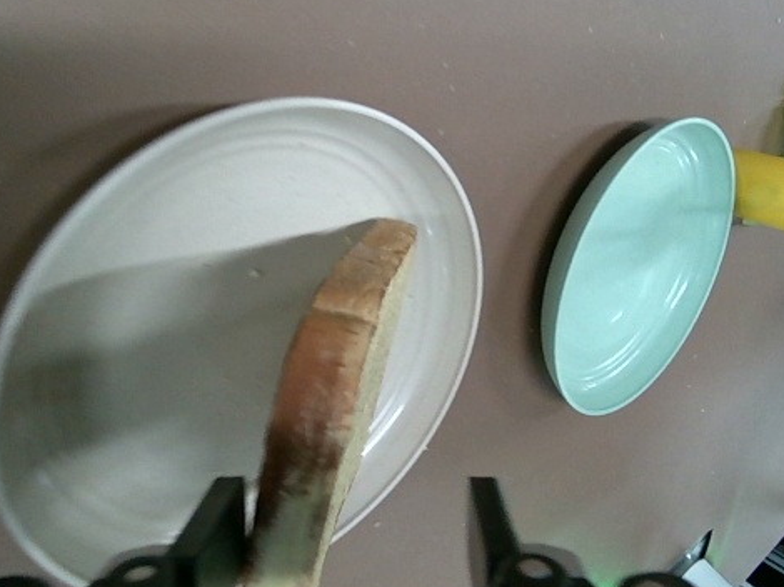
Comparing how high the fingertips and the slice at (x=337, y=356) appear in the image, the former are lower.
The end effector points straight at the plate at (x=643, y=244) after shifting 18 centimetres to the right and 5 centimetres up.
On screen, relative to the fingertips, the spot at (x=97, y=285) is higher.
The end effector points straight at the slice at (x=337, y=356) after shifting 0 centimetres to the left and 4 centimetres up.
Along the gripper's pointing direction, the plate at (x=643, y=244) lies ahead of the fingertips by 29 centimetres.
